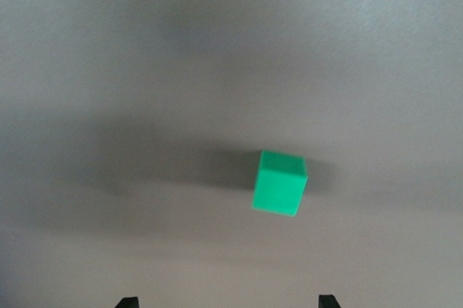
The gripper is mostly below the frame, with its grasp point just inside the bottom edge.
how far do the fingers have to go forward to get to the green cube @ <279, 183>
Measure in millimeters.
Approximately 72 millimeters
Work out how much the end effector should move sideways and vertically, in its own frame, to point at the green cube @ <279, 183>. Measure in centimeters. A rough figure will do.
Right: 3 centimeters, up: 6 centimeters
